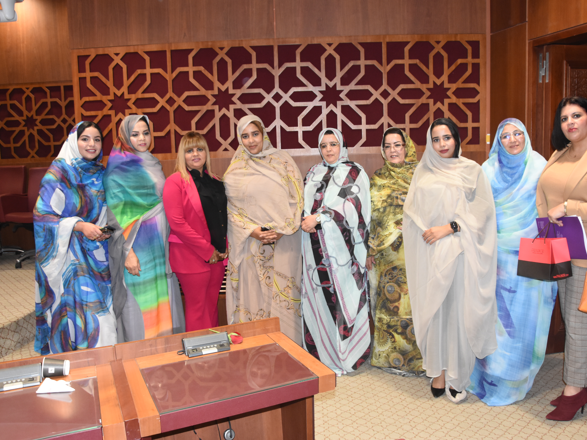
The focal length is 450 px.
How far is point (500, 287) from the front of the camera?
8.49 feet

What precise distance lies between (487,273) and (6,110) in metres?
6.77

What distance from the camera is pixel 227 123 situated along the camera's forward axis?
3635 millimetres

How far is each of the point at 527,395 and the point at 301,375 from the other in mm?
1912

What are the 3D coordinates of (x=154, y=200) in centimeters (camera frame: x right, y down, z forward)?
(-86, -12, 276)

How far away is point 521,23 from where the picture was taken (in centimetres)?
326

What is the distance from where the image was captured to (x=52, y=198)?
2549 mm

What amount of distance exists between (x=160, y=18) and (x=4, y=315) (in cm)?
268

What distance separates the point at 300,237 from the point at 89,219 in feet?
4.32

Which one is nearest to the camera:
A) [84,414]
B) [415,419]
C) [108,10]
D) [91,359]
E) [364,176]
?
[84,414]

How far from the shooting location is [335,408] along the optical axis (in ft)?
8.38

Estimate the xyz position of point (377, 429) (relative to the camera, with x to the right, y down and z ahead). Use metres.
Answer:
(0.44, 1.10, 2.32)

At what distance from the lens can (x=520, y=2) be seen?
3252mm

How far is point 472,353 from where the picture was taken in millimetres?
2517

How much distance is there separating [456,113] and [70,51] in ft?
11.5

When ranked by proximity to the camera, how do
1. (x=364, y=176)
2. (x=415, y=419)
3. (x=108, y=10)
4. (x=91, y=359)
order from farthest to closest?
(x=108, y=10) > (x=364, y=176) > (x=415, y=419) > (x=91, y=359)

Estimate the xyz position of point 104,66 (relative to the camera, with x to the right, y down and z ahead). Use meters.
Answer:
(-1.53, -1.25, 3.64)

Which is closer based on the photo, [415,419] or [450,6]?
[415,419]

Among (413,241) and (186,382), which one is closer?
(186,382)

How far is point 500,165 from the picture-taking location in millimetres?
2591

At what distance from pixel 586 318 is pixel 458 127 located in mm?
1800

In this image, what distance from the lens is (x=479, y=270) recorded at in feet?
8.05
